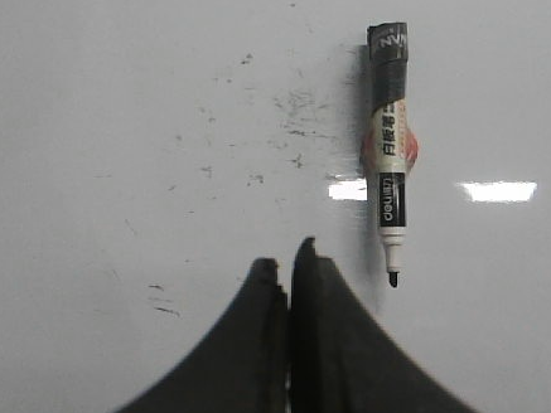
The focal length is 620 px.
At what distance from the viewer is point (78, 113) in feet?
1.14

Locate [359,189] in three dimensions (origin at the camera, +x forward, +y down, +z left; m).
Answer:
(0.346, -0.010, -0.047)

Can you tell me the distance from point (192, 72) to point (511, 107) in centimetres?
18.3

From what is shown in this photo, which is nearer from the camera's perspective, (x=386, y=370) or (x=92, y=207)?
(x=386, y=370)

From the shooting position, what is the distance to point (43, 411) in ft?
1.14

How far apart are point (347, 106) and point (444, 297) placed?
120 mm

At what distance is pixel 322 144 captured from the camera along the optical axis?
13.65 inches

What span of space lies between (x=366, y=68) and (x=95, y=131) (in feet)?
0.52

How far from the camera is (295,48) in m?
0.35

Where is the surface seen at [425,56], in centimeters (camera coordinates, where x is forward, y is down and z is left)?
(34.8, -8.7, -8.6)

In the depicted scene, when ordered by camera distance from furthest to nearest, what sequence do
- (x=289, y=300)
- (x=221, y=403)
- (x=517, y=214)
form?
1. (x=517, y=214)
2. (x=289, y=300)
3. (x=221, y=403)

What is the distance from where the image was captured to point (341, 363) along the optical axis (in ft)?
0.28

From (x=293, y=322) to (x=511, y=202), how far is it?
26.2cm

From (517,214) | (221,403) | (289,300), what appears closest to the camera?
(221,403)

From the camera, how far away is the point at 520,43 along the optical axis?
0.35m

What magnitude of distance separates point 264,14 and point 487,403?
0.25 metres

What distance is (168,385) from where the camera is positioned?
77mm

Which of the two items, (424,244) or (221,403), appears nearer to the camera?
(221,403)

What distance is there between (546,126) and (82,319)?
279 millimetres

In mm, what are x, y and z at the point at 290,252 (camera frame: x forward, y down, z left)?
(345, 25, -8)

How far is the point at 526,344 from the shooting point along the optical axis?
34.2 centimetres

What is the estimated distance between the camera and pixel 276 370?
0.302 ft

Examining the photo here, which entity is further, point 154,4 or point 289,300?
point 154,4
